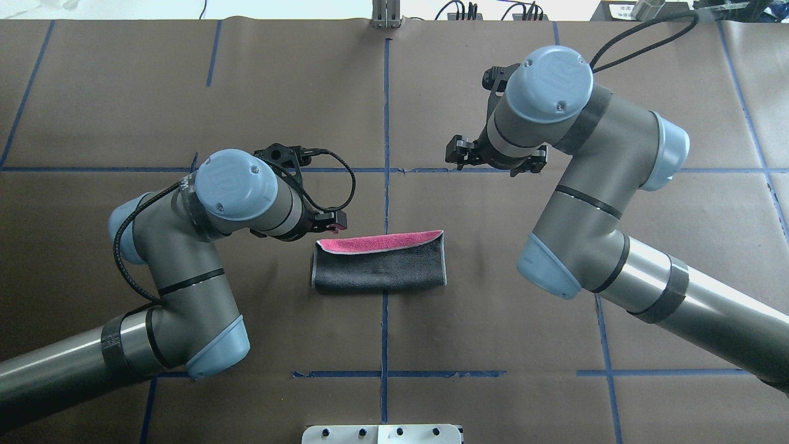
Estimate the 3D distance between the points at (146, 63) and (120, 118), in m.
0.149
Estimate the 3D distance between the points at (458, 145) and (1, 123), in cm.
99.1
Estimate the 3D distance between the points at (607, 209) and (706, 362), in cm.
53.0
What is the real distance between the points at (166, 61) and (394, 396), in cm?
88.2
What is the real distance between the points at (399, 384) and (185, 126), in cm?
69.6
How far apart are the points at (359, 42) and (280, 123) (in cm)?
28.0
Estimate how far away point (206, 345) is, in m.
0.481
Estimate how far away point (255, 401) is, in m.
0.737
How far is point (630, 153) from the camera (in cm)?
43.8
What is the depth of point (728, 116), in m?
0.950
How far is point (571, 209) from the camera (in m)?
0.456
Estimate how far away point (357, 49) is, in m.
1.013
